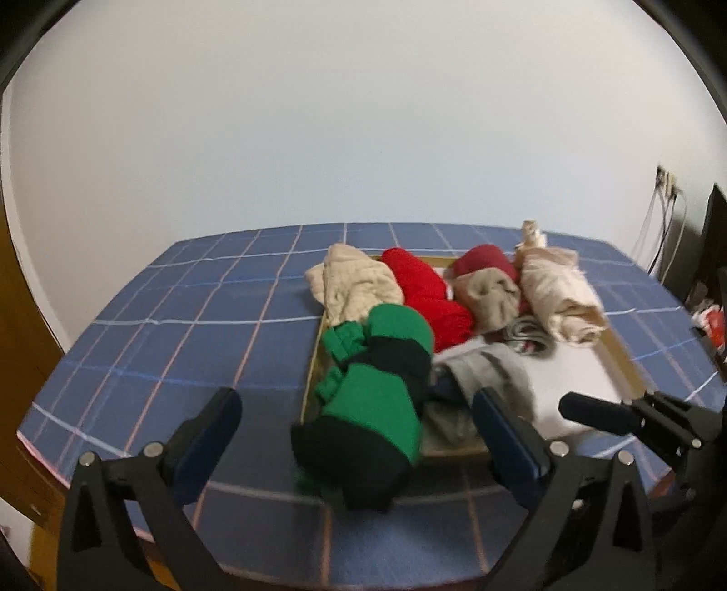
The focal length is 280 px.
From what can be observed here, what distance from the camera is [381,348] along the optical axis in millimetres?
164

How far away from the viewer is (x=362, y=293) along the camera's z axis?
0.234 meters

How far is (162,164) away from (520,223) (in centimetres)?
82.8

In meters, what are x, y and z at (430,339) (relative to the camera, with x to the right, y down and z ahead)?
(0.050, 0.019, 0.181)

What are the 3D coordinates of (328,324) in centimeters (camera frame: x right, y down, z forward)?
(-2.5, 1.2, 24.7)

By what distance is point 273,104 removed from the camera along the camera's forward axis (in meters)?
0.402

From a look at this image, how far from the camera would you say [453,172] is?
0.486m

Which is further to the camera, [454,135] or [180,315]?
[454,135]

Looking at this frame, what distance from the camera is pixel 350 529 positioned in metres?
0.128

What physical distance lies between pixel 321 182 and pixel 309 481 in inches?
20.28

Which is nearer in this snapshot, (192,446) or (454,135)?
(192,446)

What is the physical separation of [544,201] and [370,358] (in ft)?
2.024

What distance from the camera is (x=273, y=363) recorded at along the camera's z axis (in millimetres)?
245

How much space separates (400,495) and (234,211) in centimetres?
58.3

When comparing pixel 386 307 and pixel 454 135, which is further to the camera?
pixel 454 135

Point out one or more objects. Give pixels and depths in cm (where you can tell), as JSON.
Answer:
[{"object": "cream dotted roll", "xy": [354, 286], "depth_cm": 24.0}, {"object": "beige roll", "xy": [490, 295], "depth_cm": 21.0}, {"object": "dark red roll", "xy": [486, 263]}, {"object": "blue checked cloth", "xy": [204, 295], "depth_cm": 34.5}, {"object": "drawer", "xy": [622, 359]}, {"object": "rolled green-and-black underwear", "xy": [377, 395], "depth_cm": 13.2}]

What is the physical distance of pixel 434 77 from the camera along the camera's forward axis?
36.7cm

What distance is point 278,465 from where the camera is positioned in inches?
6.47
